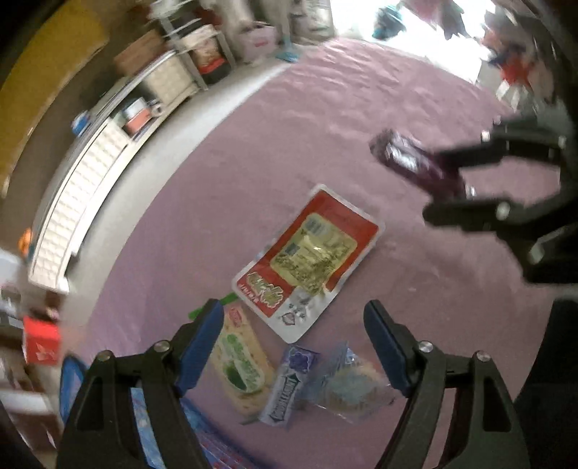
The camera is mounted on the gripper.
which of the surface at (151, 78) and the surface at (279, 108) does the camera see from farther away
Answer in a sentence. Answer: The surface at (151, 78) is farther.
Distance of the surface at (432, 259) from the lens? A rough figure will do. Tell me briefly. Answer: About 18 centimeters.
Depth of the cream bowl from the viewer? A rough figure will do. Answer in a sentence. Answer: I can't answer that: there isn't a cream bowl in the photo.
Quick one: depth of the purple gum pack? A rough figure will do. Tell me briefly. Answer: Maybe 15 centimeters.
